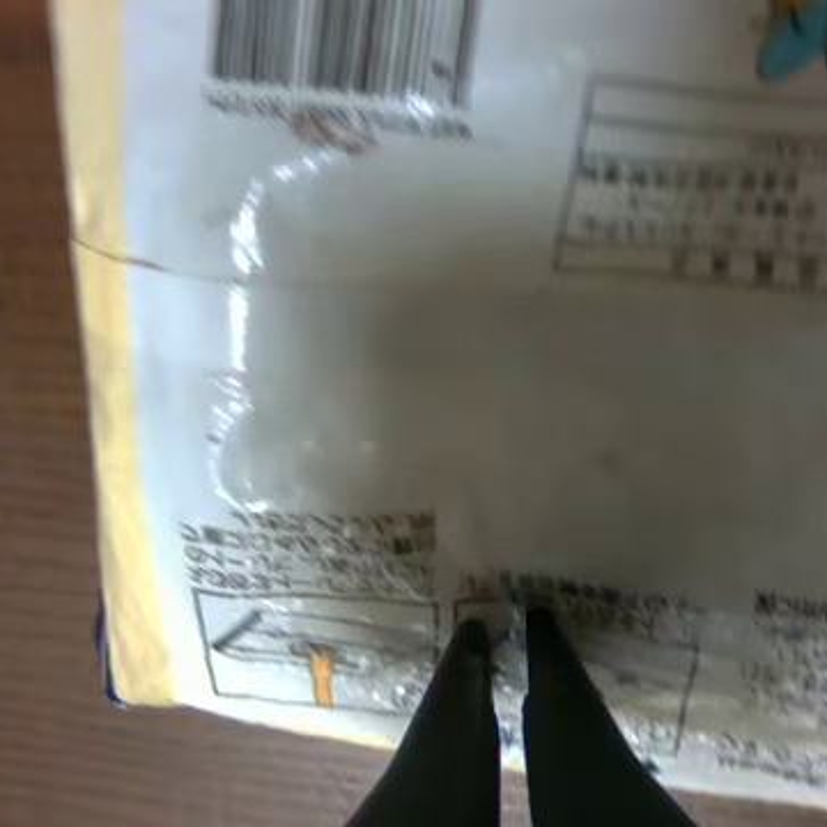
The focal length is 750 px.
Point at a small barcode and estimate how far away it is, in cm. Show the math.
Location: (364, 47)
Opposite edges: (214, 52), (467, 52)
Apparent span = 467 − 214 = 253 px
True span ≈ 2.9 cm
Depth = focal length × true span / apparent span = 750 × 2.9 / 253 = 8.6 cm
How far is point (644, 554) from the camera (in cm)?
9.2
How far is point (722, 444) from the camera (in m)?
0.088
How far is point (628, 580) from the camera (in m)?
0.093
